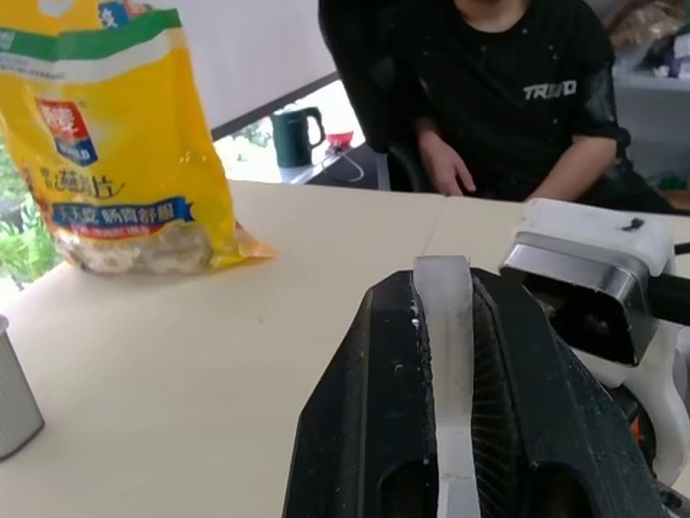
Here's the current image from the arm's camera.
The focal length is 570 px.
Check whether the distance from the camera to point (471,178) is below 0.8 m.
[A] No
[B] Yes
A
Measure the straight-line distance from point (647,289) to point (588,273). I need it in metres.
0.016 m
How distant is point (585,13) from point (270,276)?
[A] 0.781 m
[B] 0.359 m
A
